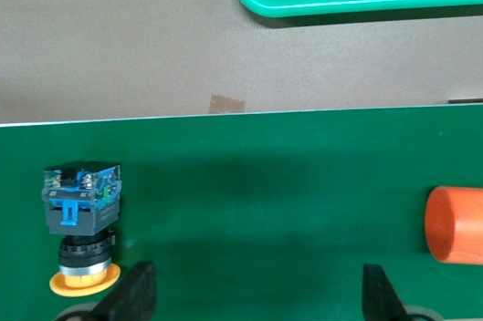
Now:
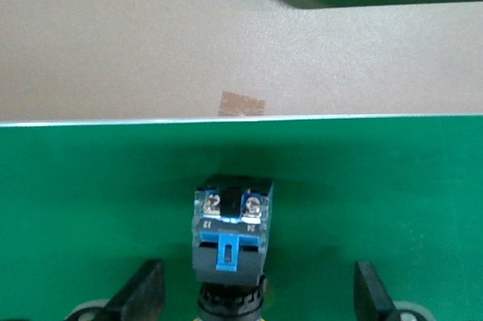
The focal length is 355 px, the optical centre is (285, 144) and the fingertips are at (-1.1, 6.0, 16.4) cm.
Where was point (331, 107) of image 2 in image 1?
[298, 105]
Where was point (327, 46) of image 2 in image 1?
[293, 56]
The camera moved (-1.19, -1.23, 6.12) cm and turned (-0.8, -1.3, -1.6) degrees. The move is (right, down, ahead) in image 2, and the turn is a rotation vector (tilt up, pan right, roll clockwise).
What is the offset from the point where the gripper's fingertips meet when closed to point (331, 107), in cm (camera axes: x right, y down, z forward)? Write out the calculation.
In image 1: (298, 105)
Lens distortion: small
Without the rotation = (298, 105) rotated by (0.8, 1.3, 1.6) degrees = (307, 100)
Disparity in x = 307 - 331 = -24 px
Pixels from centre = 307 - 285 = 22 px
Depth = (focal length * move right - pixels from centre * move ahead) / disparity = (355 * (-1.19) - 22 * 6.12) / (-24) = (-422.45 - 134.64) / (-24) = -557.09 / (-24) = 23.2 cm
Right of the camera = (x - centre x) * depth / focal length = (331 - 285) * 23.2 / 355 = 3.0 cm
Down from the camera = (y - centre y) * depth / focal length = (107 - 144) * 23.2 / 355 = -2.4 cm
Offset = (right, down, depth) - fingertips = (3.0, -2.4, 23.2) - (-1.1, 6.0, 16.4) = (4.1, -8.4, 6.8) cm
Between the fingers? no
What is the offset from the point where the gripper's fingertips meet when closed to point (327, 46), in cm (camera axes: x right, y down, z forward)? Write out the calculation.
In image 1: (293, 56)
Lens distortion: small
Without the rotation = (293, 56) rotated by (0.8, 1.3, 1.6) degrees = (304, 51)
Disparity in x = 304 - 327 = -23 px
Pixels from centre = 304 - 285 = 19 px
Depth = (focal length * move right - pixels from centre * move ahead) / disparity = (355 * (-1.19) - 19 * 6.12) / (-23) = (-422.45 - 116.28) / (-23) = -538.73 / (-23) = 23.4 cm
Right of the camera = (x - centre x) * depth / focal length = (327 - 285) * 23.4 / 355 = 2.8 cm
Down from the camera = (y - centre y) * depth / focal length = (46 - 144) * 23.4 / 355 = -6.5 cm
Offset = (right, down, depth) - fingertips = (2.8, -6.5, 23.4) - (-1.1, 6.0, 16.4) = (3.9, -12.5, 7.0) cm
Between the fingers? no
